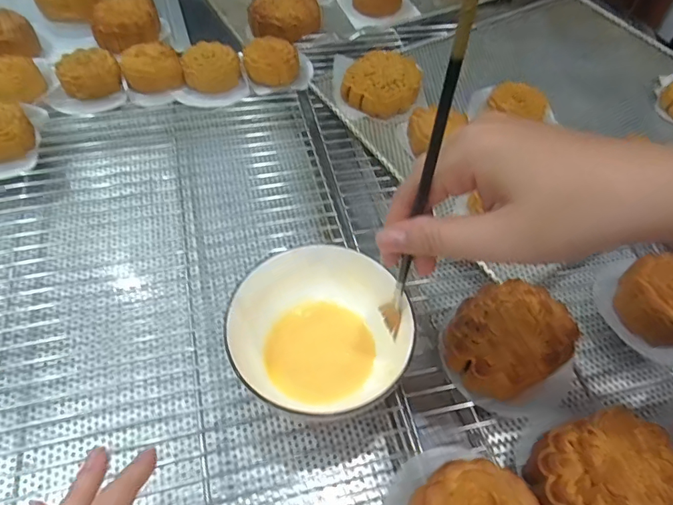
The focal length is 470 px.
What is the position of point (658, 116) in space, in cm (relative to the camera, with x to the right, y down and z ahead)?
(36.1, -15.3, 52.8)

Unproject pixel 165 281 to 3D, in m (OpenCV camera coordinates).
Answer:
(-0.147, 0.025, 0.400)

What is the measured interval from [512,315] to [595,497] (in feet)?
0.379

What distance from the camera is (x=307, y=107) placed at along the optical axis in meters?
0.501

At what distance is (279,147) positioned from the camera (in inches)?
18.73

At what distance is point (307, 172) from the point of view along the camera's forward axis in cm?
45.3

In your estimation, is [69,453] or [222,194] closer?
[69,453]

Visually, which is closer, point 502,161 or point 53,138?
point 502,161

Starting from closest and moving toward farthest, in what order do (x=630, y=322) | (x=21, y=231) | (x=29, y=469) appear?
(x=29, y=469), (x=630, y=322), (x=21, y=231)

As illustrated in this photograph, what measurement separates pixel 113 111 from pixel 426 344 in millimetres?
386

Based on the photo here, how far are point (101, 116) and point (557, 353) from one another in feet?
1.523

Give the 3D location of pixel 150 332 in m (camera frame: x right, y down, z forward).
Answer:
(-0.149, 0.064, 0.371)

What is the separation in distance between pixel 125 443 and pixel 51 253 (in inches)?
7.43

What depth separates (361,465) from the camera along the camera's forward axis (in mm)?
317

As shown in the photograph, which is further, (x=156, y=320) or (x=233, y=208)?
(x=233, y=208)

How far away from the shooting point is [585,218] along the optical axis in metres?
0.194

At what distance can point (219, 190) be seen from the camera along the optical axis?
0.459 m

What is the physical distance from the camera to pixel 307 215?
0.430 meters

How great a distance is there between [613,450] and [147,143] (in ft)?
1.529

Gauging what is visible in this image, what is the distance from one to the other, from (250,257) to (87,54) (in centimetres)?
28.3

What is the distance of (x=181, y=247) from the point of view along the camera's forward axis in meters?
0.421

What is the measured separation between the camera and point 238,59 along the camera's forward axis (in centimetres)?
51.1

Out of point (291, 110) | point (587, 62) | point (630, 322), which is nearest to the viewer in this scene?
point (630, 322)
